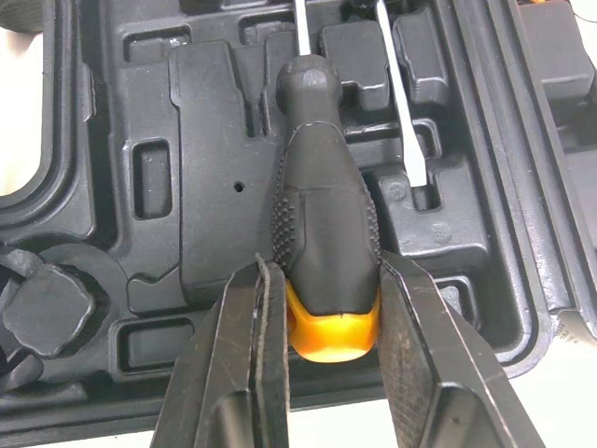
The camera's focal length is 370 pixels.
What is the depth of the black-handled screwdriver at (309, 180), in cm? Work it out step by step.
Real size ≈ 2.2 cm
Edge pixels: (278, 181), (363, 180)
Size in pixels = √((363 - 278)² + (181 - 180)²) = 85 px
Distance = focal length · real size / size in pixels = 370 · 2.2 / 85 = 9.6 cm
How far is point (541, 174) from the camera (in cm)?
10.8
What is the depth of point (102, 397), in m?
0.107
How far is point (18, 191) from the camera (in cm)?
11.3
